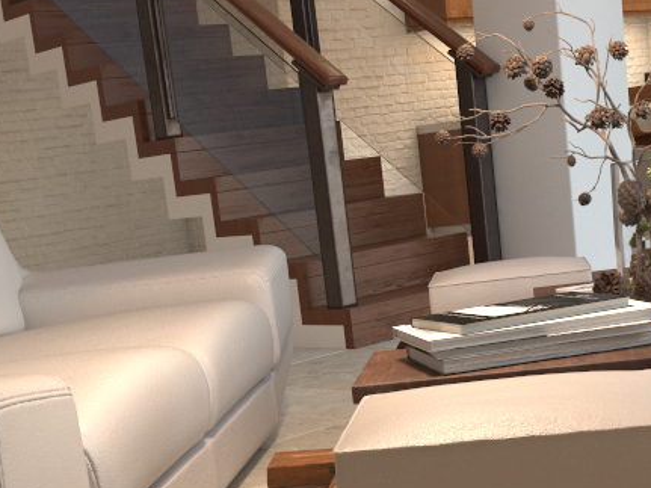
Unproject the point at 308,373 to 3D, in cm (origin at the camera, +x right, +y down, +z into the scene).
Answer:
(-6, 47, 473)

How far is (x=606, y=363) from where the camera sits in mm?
2017

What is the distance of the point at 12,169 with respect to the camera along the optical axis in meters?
10.4

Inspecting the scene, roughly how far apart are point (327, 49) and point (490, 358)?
4.56 m

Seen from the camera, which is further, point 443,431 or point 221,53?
point 221,53

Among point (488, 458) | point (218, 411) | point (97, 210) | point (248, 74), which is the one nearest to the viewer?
point (488, 458)

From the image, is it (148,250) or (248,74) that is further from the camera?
(148,250)

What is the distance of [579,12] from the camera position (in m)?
5.65

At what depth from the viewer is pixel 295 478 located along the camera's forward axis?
2331mm

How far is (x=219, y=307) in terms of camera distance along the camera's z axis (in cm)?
314

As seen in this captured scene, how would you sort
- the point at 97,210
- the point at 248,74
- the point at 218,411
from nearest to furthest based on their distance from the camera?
the point at 218,411 → the point at 248,74 → the point at 97,210

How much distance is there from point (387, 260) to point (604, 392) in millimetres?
4117

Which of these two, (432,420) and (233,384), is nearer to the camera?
(432,420)

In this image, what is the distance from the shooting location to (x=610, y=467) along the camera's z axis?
4.82 ft

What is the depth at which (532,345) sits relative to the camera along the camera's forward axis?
209cm

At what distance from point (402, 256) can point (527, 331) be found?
367cm

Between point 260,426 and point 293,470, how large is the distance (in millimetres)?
1013

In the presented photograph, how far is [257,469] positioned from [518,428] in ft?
6.13

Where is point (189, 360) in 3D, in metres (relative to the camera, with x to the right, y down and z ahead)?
(-0.27, 0.23, 2.65)

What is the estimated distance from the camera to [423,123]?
609 cm

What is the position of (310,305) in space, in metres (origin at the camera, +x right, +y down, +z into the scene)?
(-0.06, 0.26, 5.41)

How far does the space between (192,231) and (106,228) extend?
0.82 m

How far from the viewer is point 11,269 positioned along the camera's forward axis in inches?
144
